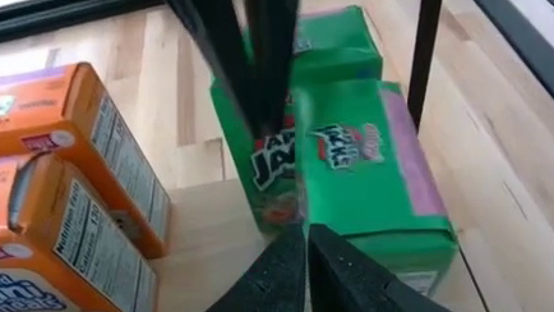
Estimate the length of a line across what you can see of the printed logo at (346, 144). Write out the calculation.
Real span ≈ 2.0 cm
Edges: (317, 150), (380, 138)
Apparent span = sqrt((380 - 317)^2 + (150 - 138)^2) = 64 px
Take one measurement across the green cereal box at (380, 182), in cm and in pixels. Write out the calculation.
Real span ≈ 4.1 cm
Edges: (304, 212), (427, 165)
Apparent span = sqrt((427 - 304)^2 + (212 - 165)^2) = 132 px
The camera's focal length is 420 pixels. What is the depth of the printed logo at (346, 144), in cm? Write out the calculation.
Depth = focal length * real span / apparent span = 420 * 2.0 / 64 = 13.1 cm
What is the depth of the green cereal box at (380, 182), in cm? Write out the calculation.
Depth = focal length * real span / apparent span = 420 * 4.1 / 132 = 13.0 cm
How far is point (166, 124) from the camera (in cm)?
41.2
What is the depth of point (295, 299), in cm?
6.5
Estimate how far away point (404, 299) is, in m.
0.065
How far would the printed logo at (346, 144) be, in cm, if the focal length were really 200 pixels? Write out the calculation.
Depth = focal length * real span / apparent span = 200 * 2.0 / 64 = 6.2 cm
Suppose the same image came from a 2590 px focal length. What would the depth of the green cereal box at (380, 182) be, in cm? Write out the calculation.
Depth = focal length * real span / apparent span = 2590 * 4.1 / 132 = 80.4 cm
